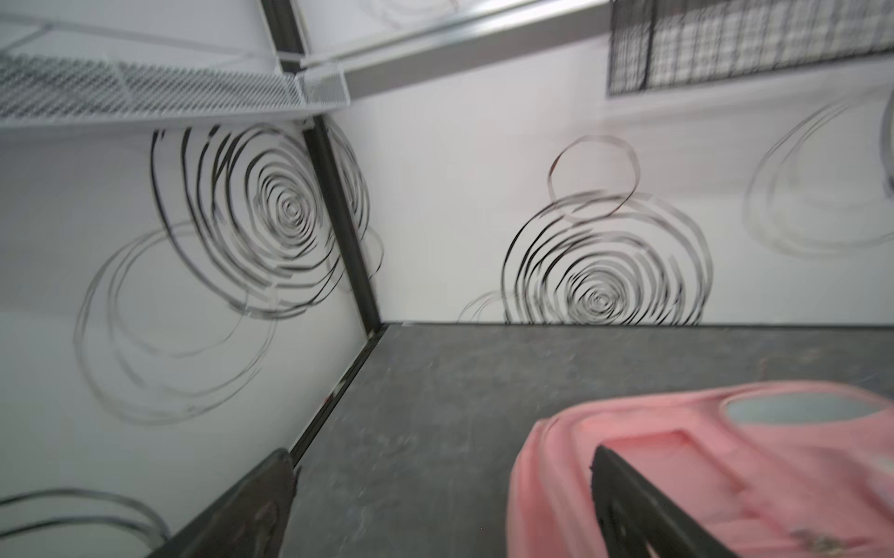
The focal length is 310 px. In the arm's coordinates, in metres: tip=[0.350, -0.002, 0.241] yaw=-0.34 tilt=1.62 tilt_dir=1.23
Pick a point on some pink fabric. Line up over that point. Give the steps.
Pink fabric: at (725, 464)
Spot straight below the gripper: below the picture
Offset right in the picture ≈ 0.178 m
Offset up in the picture ≈ 0.079 m
Picture right, in the arm's axes = (cos(yaw), sin(yaw)) = (cos(-0.34), sin(-0.34)) = (0.943, -0.333)
Picture up, in the arm's axes = (-sin(yaw), cos(yaw)) = (0.333, 0.943)
Move = offset right × picture right + offset up × picture up = 0.178 × (0.943, -0.333) + 0.079 × (0.333, 0.943) = (0.194, 0.015) m
Target = tip + move = (0.350, -0.002) + (0.194, 0.015) = (0.544, 0.013) m
Length of the move = √(0.194² + 0.015²) = 0.195 m
Lined up to begin with (within 0.02 m)? 0.195 ≥ 0.02, so no
